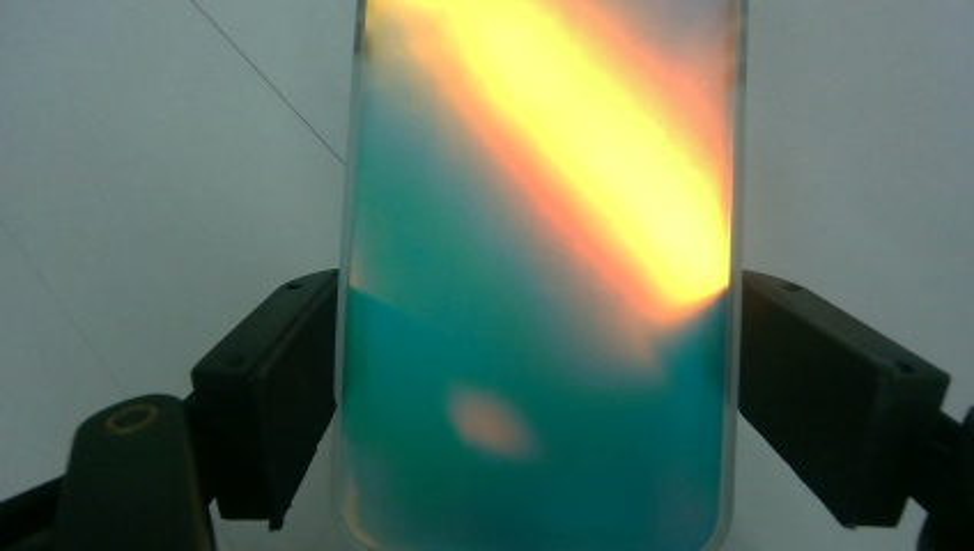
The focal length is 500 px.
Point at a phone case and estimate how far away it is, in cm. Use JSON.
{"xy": [538, 340], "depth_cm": 8.2}
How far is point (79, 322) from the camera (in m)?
0.148
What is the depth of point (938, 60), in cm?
15.3
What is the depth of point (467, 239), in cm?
8.4
